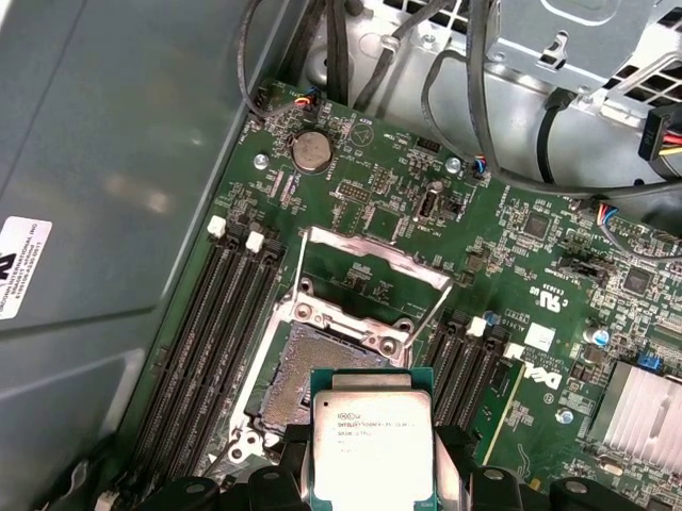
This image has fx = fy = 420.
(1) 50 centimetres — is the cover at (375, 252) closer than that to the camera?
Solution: yes
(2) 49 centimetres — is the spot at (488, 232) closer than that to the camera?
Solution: yes
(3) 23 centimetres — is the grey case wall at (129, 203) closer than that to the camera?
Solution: yes
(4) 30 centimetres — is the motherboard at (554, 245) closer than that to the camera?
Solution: yes
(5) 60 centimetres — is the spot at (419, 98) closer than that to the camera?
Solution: yes
